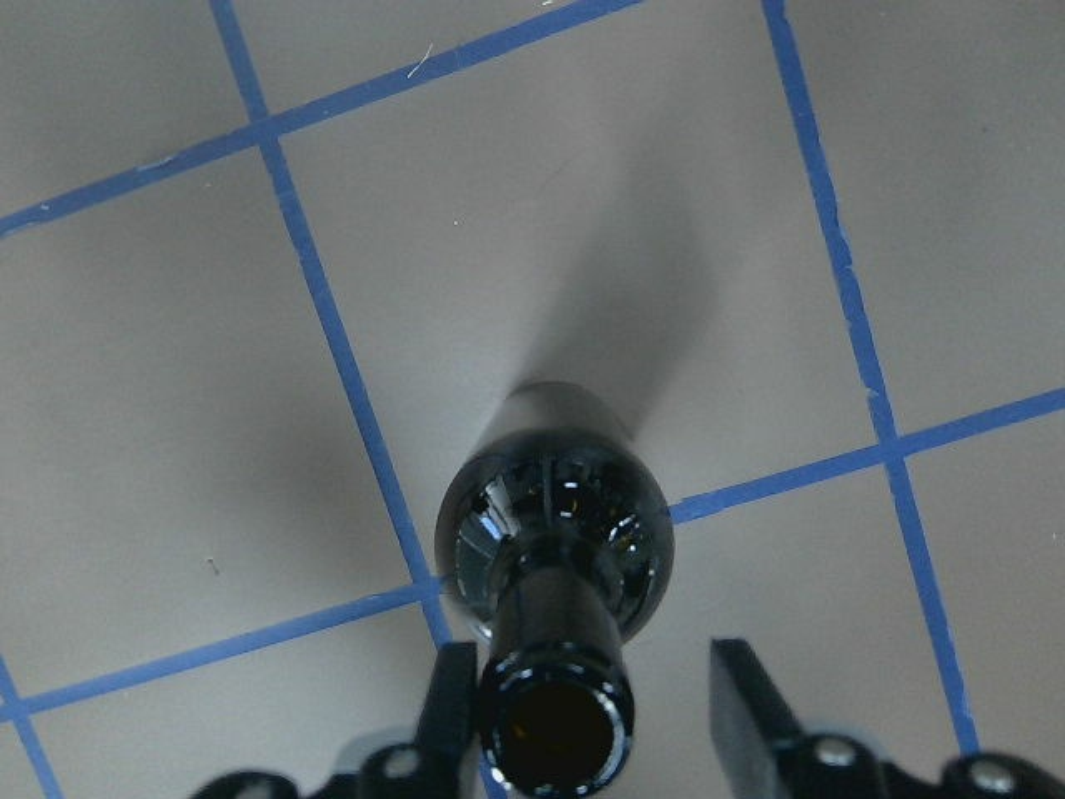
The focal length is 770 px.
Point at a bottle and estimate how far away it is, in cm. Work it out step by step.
Location: (553, 523)
Edges: (466, 612), (672, 562)
Span in pixels = √((672 - 466)² + (612 - 562)²) = 212 px
Real span ≈ 6.3 cm
Distance = focal length × real span / span in pixels = 770 × 6.3 / 212 = 22.9 cm
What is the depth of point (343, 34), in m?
0.356
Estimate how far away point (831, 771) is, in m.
0.106
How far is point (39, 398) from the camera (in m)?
0.389
